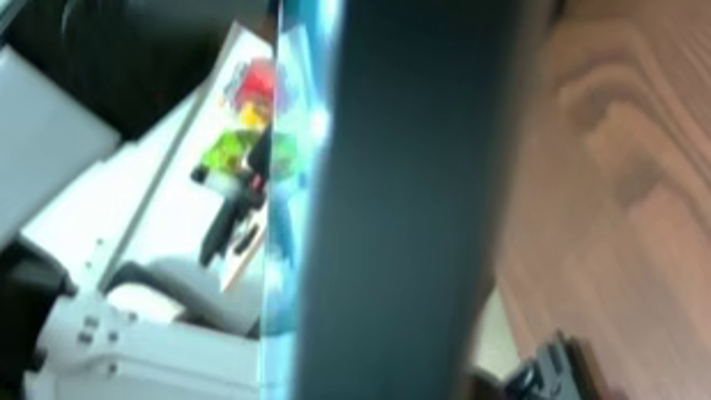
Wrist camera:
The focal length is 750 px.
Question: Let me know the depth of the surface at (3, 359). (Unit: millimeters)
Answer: 356 millimetres

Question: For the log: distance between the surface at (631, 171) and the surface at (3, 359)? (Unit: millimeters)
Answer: 484 millimetres

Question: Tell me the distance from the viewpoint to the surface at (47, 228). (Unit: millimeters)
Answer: 3011 millimetres

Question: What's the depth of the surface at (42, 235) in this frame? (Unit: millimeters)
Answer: 3026 millimetres

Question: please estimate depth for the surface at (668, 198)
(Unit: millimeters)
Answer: 563 millimetres

